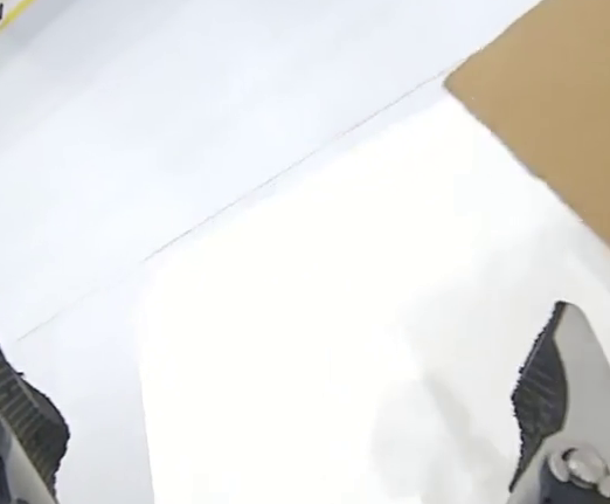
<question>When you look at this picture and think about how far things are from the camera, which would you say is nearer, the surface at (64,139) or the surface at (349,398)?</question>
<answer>surface at (349,398)</answer>
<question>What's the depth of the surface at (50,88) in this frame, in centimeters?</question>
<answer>193.2</answer>
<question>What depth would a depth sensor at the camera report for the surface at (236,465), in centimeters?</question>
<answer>29.8</answer>
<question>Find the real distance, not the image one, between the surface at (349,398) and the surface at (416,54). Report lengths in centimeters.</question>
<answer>108.0</answer>
